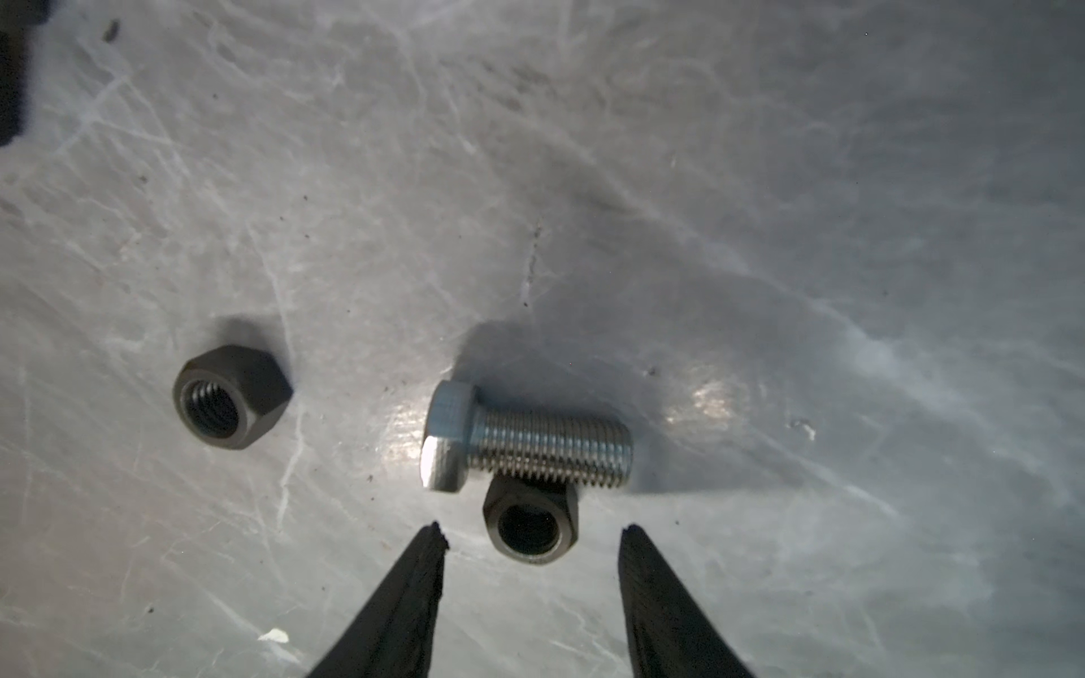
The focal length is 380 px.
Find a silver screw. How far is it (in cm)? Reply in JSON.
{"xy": [529, 439], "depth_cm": 9.1}
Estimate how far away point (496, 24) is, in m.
0.080
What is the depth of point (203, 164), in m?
0.097
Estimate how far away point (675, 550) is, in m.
0.113
